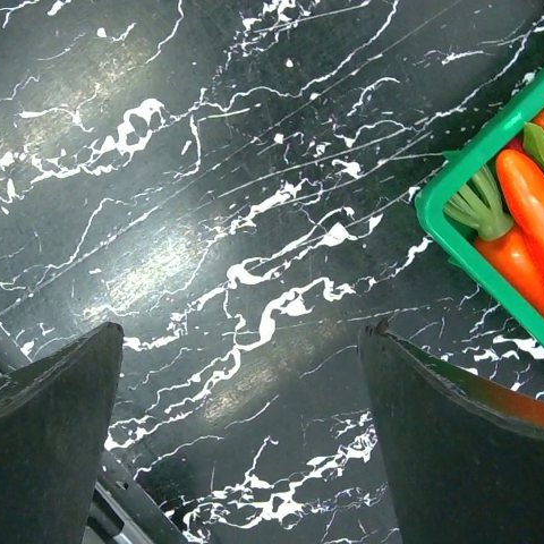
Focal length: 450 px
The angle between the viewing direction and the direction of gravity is 14°.
